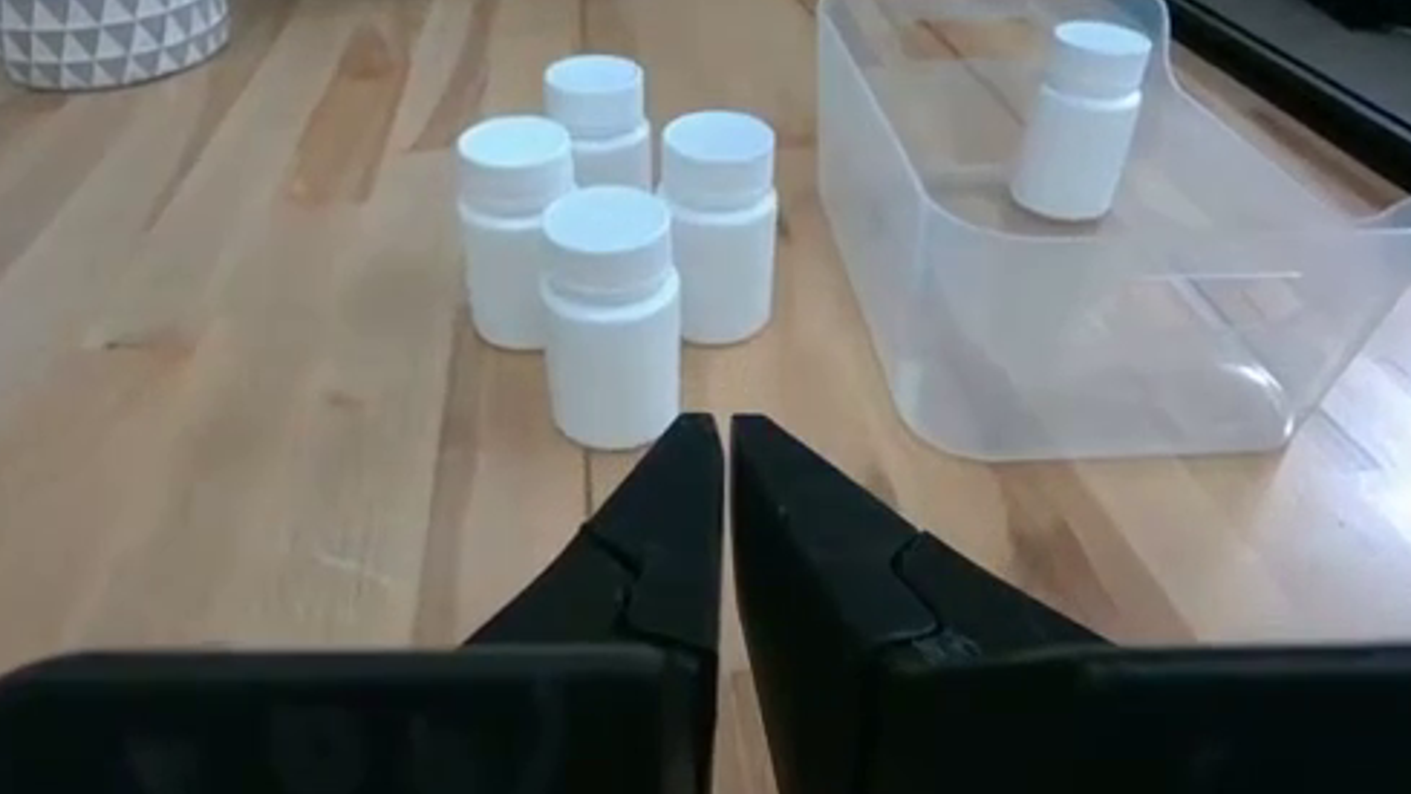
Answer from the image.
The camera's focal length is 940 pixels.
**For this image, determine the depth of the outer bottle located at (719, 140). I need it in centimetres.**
approx. 29.4 centimetres

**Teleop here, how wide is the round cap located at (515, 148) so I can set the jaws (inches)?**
approx. 1.3 inches

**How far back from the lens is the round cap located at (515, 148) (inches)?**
approx. 11.4 inches

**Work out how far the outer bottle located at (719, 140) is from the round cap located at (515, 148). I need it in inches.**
approx. 2.5 inches

